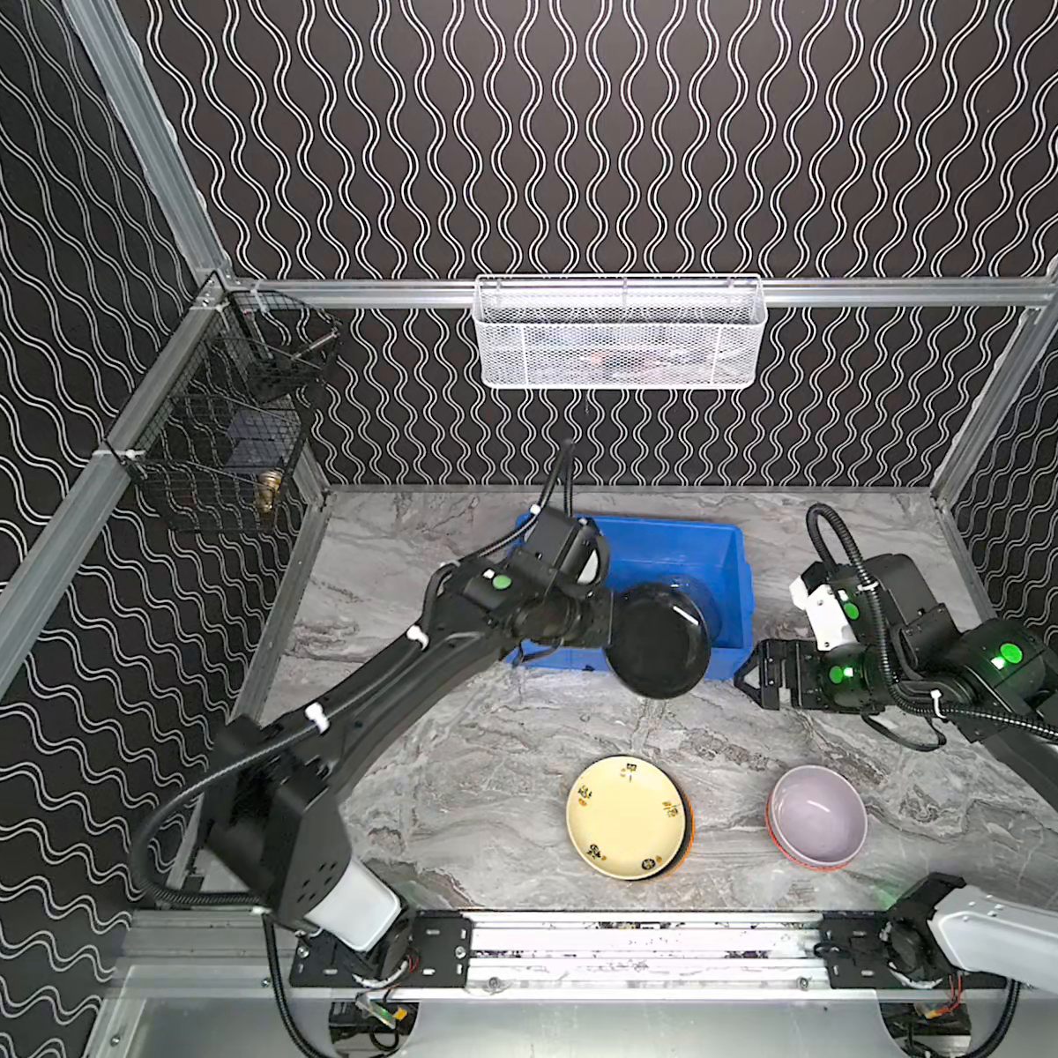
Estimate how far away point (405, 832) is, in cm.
84.6
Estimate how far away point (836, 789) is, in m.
0.805
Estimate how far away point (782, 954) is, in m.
0.767
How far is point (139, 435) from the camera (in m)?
0.736
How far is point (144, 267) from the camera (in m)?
0.809
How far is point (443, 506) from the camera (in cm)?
120.0
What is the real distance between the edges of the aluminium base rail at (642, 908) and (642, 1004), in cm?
9.6
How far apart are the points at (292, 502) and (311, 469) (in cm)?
6.9
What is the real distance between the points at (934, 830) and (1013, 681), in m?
0.490
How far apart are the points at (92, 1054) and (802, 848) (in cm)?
80.5
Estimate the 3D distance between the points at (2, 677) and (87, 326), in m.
0.384
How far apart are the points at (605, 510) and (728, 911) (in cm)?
66.8
